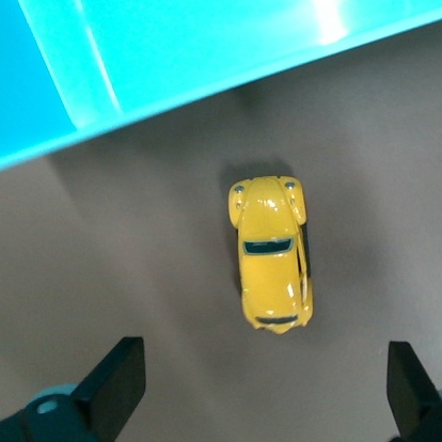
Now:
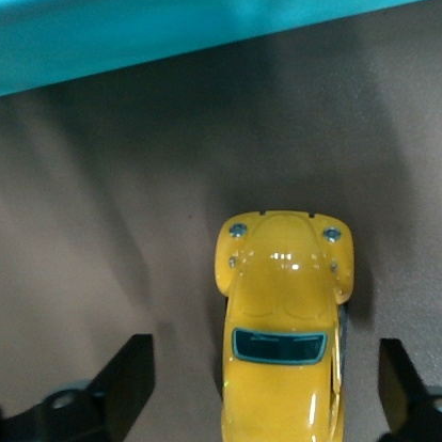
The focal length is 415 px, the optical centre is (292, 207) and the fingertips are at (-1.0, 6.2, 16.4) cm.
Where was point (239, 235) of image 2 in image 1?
[240, 191]
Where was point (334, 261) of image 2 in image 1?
[292, 198]
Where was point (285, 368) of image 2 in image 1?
[272, 256]
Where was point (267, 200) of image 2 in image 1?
[253, 172]
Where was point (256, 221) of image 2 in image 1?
[248, 183]
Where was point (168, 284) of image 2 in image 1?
[201, 229]
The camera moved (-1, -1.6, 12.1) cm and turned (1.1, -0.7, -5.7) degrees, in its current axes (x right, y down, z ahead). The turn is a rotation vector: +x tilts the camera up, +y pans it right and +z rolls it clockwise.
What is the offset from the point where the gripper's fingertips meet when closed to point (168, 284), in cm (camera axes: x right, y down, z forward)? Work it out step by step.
Match in image 1: (201, 229)
Lens distortion: small
Corrected for the turn = (201, 229) rotated by (-1.1, 0.7, 5.7) degrees = (204, 228)
Disparity in y = 228 − 284 = -56 px
Pixels from centre = 228 − 207 = 21 px
Depth = (focal length × move down − pixels from centre × move ahead) / disparity = (415 × (-1.6) − 21 × 12.1) / (-56) = (-664 − 254.1) / (-56) = -918.1 / (-56) = 16.4 cm
Right of the camera = (x − centre x) × depth / focal length = (168 − 292) × 16.4 / 415 = -4.9 cm
Down from the camera = (y − centre y) × depth / focal length = (284 − 207) × 16.4 / 415 = 3.0 cm
Offset = (right, down, depth) − fingertips = (-4.9, 3.0, 16.4) − (-1.0, 6.2, 16.4) = (-3.9, -3.2, 0.0) cm
Would the fingertips close on that exact spot? no
